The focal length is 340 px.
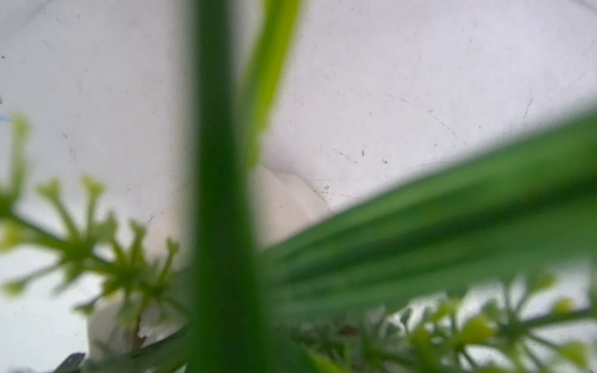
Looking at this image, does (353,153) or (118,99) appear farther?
(353,153)

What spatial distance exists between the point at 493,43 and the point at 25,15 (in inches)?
7.64

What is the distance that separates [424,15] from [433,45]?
0.041 ft

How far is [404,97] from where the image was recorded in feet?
0.518

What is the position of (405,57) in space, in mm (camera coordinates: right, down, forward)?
(44, -51, 154)

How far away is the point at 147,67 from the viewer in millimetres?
134

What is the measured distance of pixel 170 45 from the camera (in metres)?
0.134

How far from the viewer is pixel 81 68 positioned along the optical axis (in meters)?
0.129

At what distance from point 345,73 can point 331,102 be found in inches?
0.49

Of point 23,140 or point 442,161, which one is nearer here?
point 23,140

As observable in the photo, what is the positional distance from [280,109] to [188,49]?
45 mm

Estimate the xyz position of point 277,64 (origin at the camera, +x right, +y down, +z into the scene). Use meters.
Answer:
(-0.010, -0.048, 0.145)

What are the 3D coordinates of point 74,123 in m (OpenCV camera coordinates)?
(-0.096, -0.025, 0.133)

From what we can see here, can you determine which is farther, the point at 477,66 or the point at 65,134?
the point at 477,66

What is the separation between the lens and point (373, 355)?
0.356ft

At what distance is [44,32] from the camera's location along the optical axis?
4.84 inches

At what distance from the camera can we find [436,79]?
0.521 feet

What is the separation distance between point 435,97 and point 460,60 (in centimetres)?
1.7

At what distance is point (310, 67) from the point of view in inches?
5.81

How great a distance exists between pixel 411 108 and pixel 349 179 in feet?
0.127

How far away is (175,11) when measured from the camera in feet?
0.433
